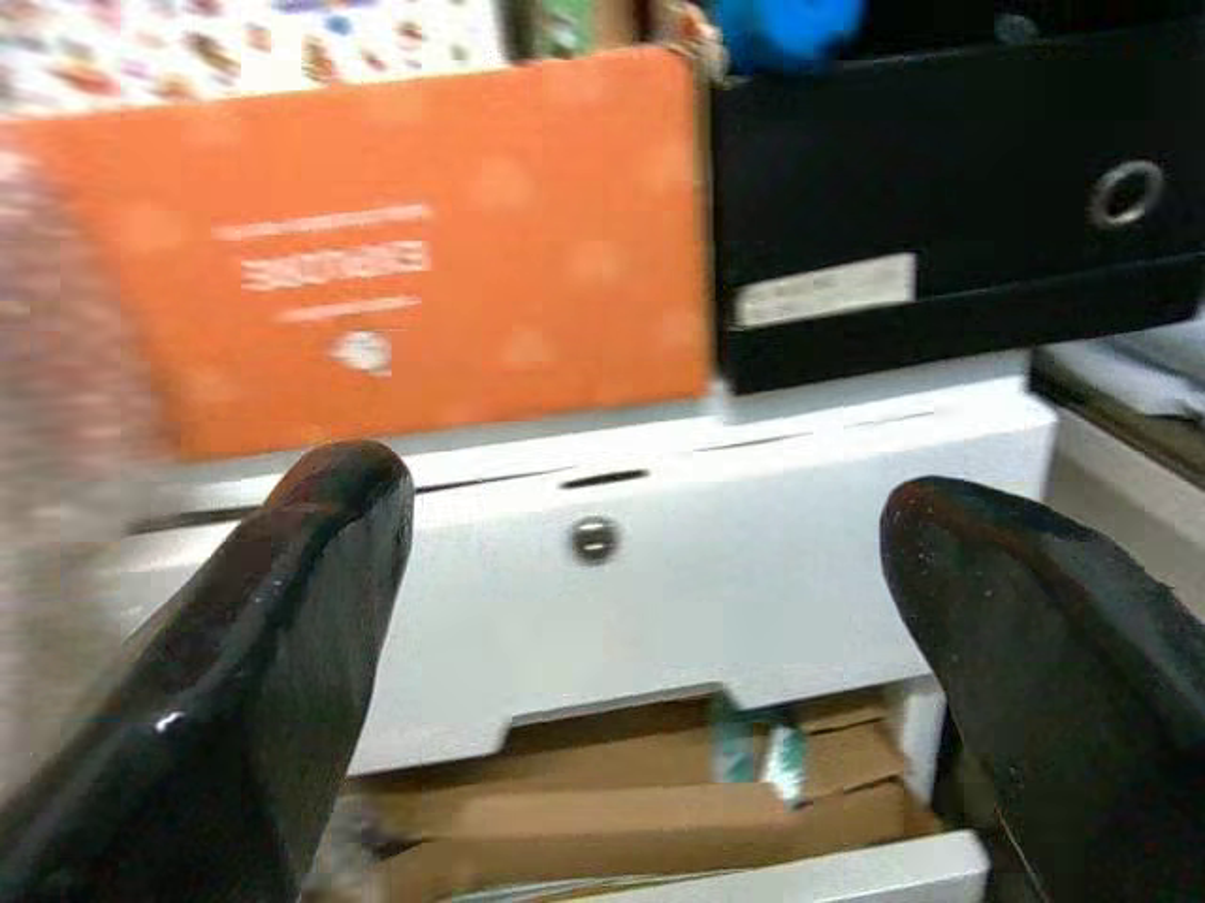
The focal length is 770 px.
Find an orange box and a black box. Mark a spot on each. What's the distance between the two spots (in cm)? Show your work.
Orange box: at (465, 249), depth ≈ 27.9 cm
Black box: at (1051, 230), depth ≈ 29.6 cm
Difference in the image plane ≈ 22.4 cm
Depth difference = 29.6 - 27.9 = 1.7 cm
Distance = √(difference in the image plane² + depth difference²) = √(22.4² + 1.7²) = 22.5 cm
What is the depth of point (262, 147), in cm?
25.7
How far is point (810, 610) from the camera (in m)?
0.37
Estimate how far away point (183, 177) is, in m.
0.26
